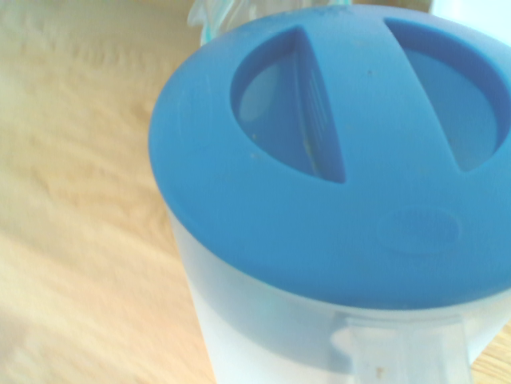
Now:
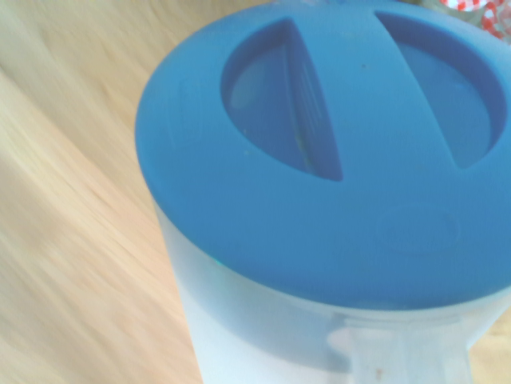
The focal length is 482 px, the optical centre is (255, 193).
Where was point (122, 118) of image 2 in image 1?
[48, 180]
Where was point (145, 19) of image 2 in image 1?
[50, 69]
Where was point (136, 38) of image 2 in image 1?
[44, 92]
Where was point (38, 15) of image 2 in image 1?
out of view
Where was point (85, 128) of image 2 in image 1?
[11, 203]
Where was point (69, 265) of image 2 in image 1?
[25, 358]
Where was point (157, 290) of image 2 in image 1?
[127, 359]
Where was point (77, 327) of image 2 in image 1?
out of view
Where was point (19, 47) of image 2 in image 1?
out of view
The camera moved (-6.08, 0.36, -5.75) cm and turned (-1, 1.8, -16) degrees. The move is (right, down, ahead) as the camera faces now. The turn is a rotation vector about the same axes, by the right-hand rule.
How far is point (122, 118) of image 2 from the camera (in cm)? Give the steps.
Same point in image 1: (48, 180)
Lens distortion: small
Without the rotation = (48, 180) rotated by (1, -1.8, 16) degrees = (43, 112)
Parallax in x = 43 - 122 = -79 px
Pixels from centre = 43 - 255 = -212 px
Depth = (focal length * move right - pixels from centre * move ahead) / parallax = (482 * (-6.08) - (-212) * (-5.75)) / (-79) = (-2930.56 - 1219) / (-79) = -4149.56 / (-79) = 52.5 cm
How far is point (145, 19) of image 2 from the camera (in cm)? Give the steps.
Same point in image 1: (50, 69)
Lens distortion: small
Without the rotation = (50, 69) rotated by (1, -1.8, 16) degrees = (75, 4)
Parallax in x = 75 - 145 = -70 px
Pixels from centre = 75 - 255 = -180 px
Depth = (focal length * move right - pixels from centre * move ahead) / parallax = (482 * (-6.08) - (-180) * (-5.75)) / (-70) = (-2930.56 - 1035) / (-70) = -3965.56 / (-70) = 56.7 cm
